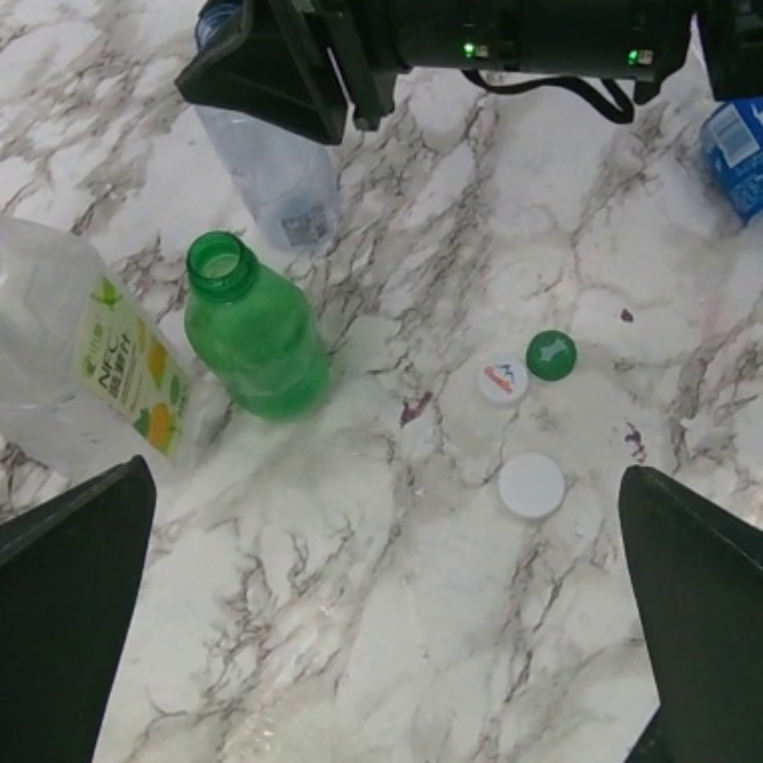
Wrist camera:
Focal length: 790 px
Which object is physically narrower, the white cap at <531, 483> or the bottle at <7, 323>?
1) the bottle 2) the white cap
2) the white cap

In this wrist photo, which way must the white cap at <531, 483> be shifted sideways to sit at the horizontal centre?
1) left 2) right
1) left

Pick up or down. In the frame, which way is the bottle from the white cap at <531, 483>?
1) up 2) down
1) up

In terms of the image's left and right, which way does the white cap at <531, 483> go to reach the bottle?
1) left 2) right
1) left

Imagine the robot picked up the white cap at <531, 483> and placed it at the bottle. Would it have moved the object closer to the camera or farther from the camera?
1) farther 2) closer
2) closer

